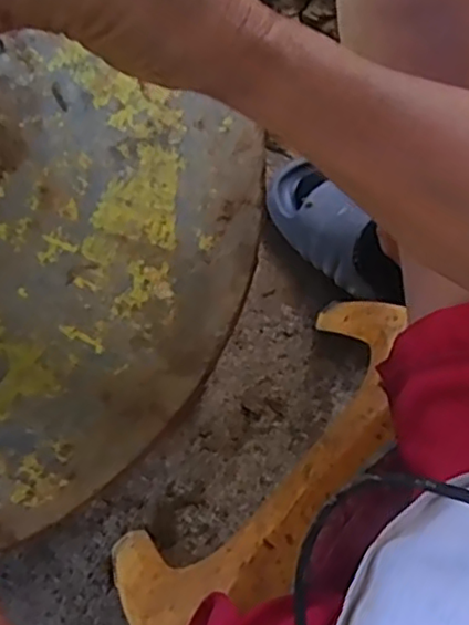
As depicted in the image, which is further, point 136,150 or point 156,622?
point 156,622

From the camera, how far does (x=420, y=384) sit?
1.305ft

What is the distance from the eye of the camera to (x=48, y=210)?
42.3cm

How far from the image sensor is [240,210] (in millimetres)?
425

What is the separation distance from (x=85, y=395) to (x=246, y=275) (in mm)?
117

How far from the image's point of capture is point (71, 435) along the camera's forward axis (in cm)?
40.2

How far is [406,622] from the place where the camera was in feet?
0.961

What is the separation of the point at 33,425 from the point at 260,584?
7.36 inches

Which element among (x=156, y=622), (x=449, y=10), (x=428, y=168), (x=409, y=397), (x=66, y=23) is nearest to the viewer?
(x=66, y=23)

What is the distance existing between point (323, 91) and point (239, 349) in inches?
20.32

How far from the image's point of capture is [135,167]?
1.408 ft

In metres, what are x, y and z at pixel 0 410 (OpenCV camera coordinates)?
(-0.135, 0.057, 0.403)

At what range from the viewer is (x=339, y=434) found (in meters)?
0.491

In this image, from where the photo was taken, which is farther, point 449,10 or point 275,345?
point 275,345

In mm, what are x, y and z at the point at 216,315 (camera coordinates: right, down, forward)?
(-11, 2, 414)

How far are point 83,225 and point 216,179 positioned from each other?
85 millimetres

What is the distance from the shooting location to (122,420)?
1.324 ft

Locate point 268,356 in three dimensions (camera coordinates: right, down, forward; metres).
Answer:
(0.037, 0.048, 0.755)

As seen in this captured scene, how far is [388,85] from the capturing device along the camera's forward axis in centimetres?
25.6

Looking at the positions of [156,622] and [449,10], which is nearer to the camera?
[449,10]

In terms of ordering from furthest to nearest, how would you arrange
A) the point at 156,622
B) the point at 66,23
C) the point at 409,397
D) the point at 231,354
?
the point at 231,354, the point at 156,622, the point at 409,397, the point at 66,23

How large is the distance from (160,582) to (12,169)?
0.305 meters

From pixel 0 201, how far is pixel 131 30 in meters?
0.222
